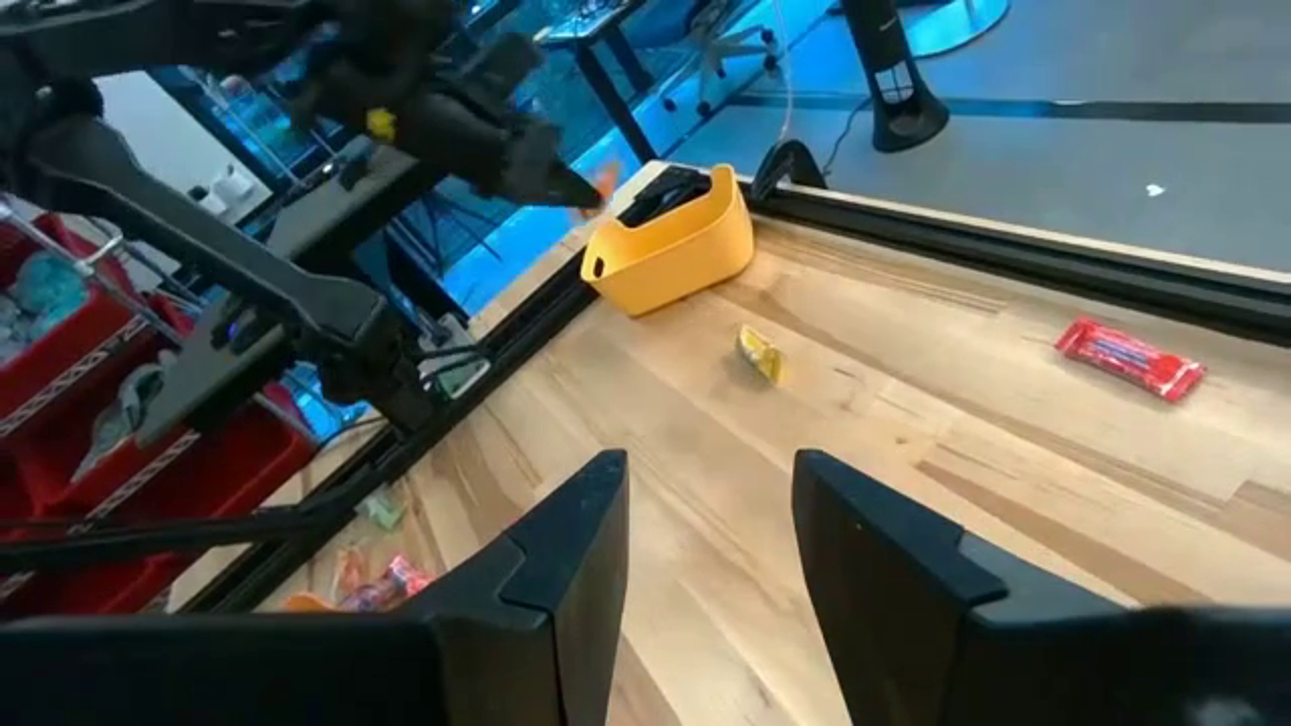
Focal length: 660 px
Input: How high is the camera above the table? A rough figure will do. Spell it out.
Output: Three hundred six millimetres.
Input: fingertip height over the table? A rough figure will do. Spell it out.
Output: Two hundred twenty-seven millimetres.
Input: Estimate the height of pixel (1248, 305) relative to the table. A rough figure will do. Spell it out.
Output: Fifteen millimetres.
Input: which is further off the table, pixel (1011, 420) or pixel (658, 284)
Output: Pixel (658, 284).
